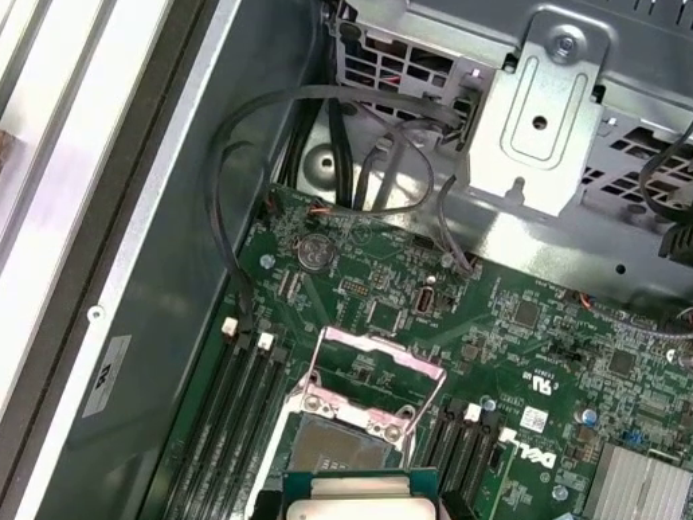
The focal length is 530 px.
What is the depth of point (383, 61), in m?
0.255
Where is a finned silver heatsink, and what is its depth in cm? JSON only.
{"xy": [639, 493], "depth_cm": 27.7}
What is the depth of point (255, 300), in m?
0.299
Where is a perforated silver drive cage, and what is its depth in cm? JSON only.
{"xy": [574, 63], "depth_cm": 22.3}
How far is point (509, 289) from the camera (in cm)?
29.8
